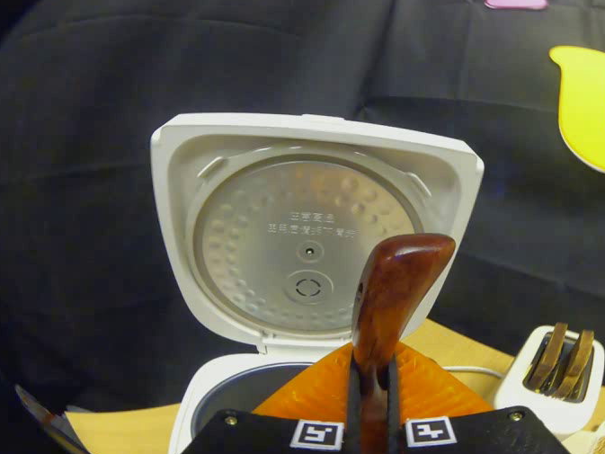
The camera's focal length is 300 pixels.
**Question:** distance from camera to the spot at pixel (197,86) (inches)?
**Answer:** About 25.7 in.

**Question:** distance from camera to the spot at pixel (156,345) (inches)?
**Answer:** About 30.8 in.

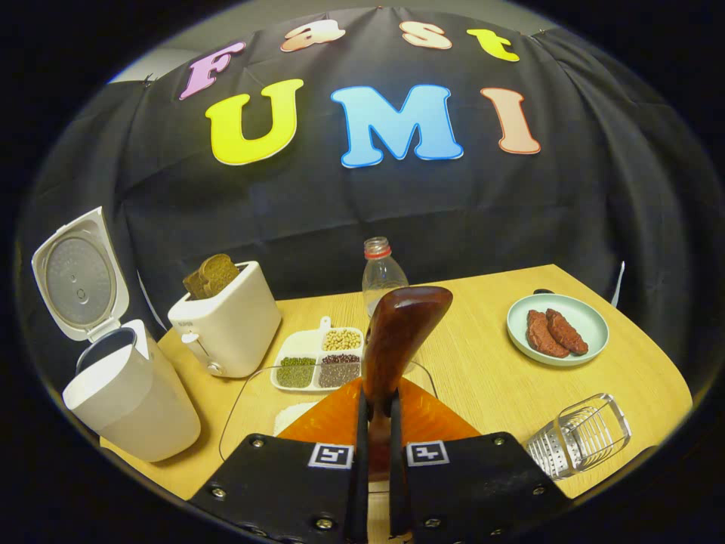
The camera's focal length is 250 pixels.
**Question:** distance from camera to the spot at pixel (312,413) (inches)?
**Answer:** About 3.7 in.

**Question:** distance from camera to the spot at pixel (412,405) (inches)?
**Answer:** About 4.0 in.

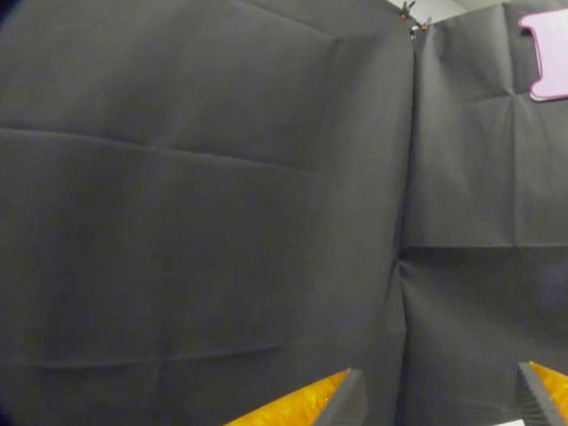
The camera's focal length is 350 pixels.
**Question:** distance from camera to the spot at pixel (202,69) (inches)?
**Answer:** About 25.5 in.

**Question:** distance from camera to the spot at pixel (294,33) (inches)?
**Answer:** About 30.1 in.

